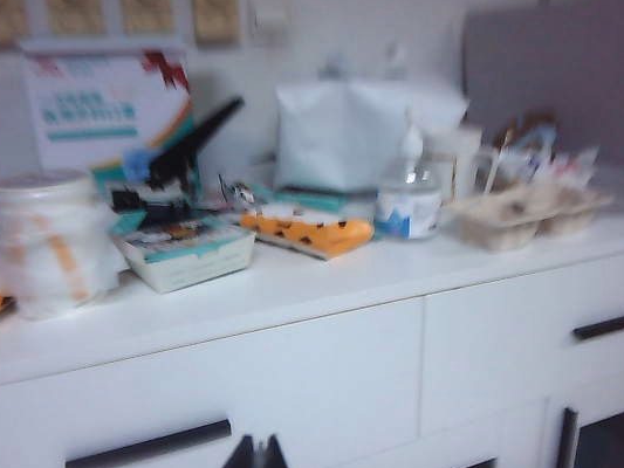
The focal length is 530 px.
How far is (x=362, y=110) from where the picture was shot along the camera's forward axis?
795 mm

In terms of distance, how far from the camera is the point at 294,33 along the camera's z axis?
112.0 cm

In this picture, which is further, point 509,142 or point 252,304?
point 509,142

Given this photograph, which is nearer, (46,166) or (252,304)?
(252,304)

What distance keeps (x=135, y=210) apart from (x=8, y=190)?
0.319 m

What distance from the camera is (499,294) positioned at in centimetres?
61.9

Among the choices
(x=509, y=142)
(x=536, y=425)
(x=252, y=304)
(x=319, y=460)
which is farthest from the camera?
(x=509, y=142)

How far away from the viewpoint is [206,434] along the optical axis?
506 mm

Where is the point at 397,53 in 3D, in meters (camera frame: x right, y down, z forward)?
(0.141, -0.299, 0.884)

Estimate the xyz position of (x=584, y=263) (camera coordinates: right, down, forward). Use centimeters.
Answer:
(33.6, 3.7, 65.9)

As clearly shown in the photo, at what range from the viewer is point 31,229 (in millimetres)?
465

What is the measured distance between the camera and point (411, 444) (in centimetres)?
63.9

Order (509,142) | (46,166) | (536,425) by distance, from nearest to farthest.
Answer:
(536,425), (46,166), (509,142)

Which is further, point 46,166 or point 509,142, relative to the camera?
point 509,142

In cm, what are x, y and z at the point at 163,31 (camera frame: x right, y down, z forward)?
(-28.1, -38.5, 101.5)

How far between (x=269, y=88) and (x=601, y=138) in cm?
65.2

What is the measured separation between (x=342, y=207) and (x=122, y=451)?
0.451 meters

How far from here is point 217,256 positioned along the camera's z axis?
56.5cm

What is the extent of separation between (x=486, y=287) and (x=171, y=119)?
0.571 meters

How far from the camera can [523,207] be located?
0.653 meters

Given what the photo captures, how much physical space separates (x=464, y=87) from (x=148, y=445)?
1.119m

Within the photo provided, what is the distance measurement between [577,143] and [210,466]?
880 millimetres

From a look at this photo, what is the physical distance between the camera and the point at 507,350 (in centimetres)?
65.3
